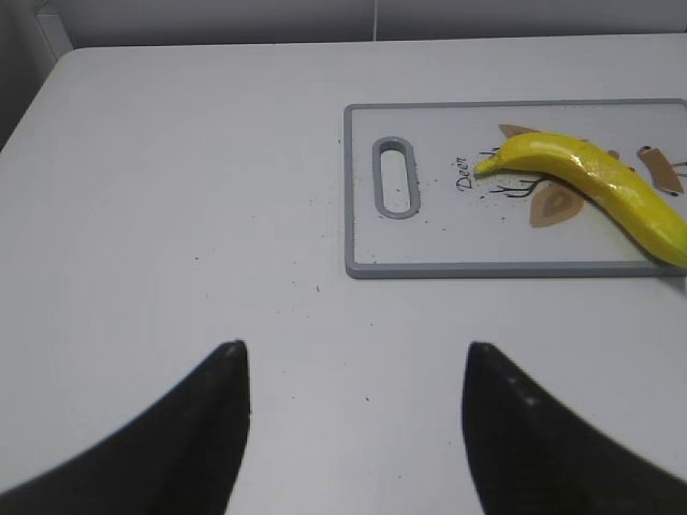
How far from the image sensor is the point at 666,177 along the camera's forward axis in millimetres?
487

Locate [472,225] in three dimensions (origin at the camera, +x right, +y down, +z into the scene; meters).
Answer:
(0.108, -0.013, 0.450)

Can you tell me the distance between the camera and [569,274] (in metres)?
0.420

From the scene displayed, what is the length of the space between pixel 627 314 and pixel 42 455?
0.414 m

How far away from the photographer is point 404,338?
0.385 m

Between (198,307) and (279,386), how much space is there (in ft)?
0.312

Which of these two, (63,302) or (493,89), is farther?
(493,89)

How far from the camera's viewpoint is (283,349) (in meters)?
0.381

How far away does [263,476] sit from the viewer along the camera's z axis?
1.063ft

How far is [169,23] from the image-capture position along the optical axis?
68.2 cm

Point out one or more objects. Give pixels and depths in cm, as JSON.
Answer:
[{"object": "banana", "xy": [590, 186], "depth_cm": 45.3}, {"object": "board", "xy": [429, 240], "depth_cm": 44.0}]

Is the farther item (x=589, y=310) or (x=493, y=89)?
(x=493, y=89)

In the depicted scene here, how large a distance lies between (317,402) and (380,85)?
38.1 cm

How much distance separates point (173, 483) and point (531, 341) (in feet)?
1.111

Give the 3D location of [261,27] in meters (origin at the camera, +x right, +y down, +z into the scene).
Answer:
(-0.111, -0.278, 0.689)

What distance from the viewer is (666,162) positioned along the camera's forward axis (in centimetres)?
50.0

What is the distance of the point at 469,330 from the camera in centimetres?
38.9

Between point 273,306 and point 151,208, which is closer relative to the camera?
point 273,306
